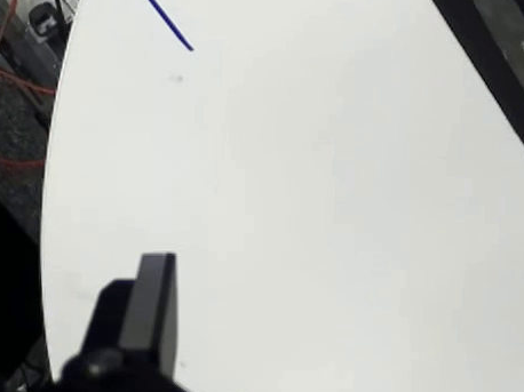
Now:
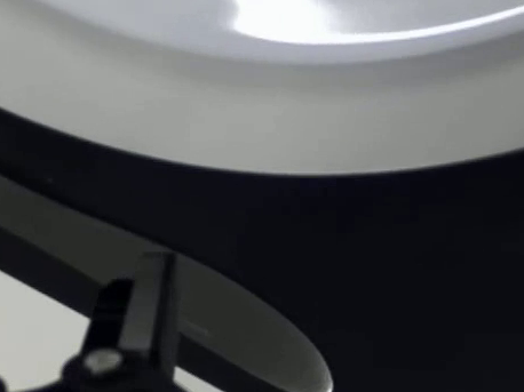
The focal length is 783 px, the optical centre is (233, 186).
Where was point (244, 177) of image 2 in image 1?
out of view
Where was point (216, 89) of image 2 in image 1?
out of view
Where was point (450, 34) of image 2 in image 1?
out of view
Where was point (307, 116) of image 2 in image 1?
out of view
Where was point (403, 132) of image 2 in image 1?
out of view
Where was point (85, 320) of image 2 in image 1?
out of view
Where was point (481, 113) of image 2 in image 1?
out of view
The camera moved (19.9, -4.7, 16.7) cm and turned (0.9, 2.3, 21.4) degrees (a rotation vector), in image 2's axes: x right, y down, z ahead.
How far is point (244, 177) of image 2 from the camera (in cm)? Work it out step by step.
Same point in image 1: out of view, so can't triangulate
Depth ≈ 17.1 cm
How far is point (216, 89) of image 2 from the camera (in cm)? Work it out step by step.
Same point in image 1: out of view, so can't triangulate
Depth ≈ 13.8 cm
